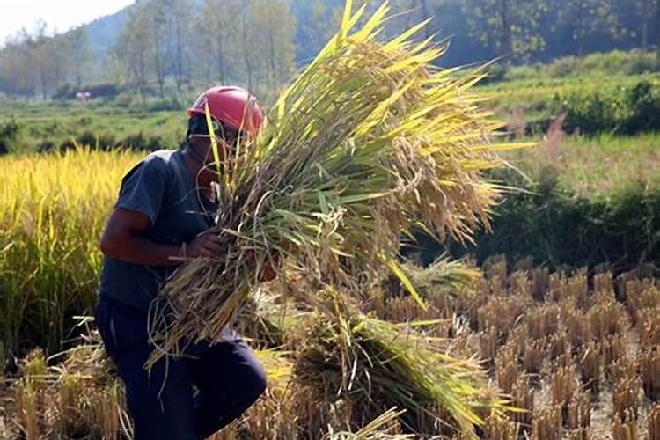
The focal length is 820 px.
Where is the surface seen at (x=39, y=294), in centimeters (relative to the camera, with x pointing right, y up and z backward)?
(-163, -42, -460)

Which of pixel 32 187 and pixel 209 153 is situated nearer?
pixel 209 153

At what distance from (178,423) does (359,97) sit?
3.87 feet

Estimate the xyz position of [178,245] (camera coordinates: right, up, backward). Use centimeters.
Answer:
(-49, -8, -267)

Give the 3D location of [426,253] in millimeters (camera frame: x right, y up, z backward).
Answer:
(868, -297, -7414)

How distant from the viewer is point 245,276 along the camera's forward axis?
2428 millimetres

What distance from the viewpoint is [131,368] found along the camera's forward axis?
2594 millimetres

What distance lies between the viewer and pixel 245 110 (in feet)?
8.84

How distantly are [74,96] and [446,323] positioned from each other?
5622 centimetres

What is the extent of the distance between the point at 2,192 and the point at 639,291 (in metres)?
4.11

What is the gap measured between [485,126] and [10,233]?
9.52 feet

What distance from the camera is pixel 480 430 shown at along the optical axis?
3.40 meters

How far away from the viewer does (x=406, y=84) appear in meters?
2.62

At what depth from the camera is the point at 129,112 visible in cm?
3478

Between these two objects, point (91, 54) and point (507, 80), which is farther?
point (91, 54)

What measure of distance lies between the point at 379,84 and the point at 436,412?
4.72ft

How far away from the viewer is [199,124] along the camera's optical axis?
2742mm

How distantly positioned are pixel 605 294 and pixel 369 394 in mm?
2608

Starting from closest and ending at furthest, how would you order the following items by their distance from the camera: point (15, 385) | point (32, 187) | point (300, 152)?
point (300, 152)
point (15, 385)
point (32, 187)

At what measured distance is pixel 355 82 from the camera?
266cm

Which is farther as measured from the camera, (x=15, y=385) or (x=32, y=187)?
(x=32, y=187)

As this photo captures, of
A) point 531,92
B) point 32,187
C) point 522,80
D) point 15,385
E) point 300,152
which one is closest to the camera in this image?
point 300,152

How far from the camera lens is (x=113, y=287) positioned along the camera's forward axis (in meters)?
2.66
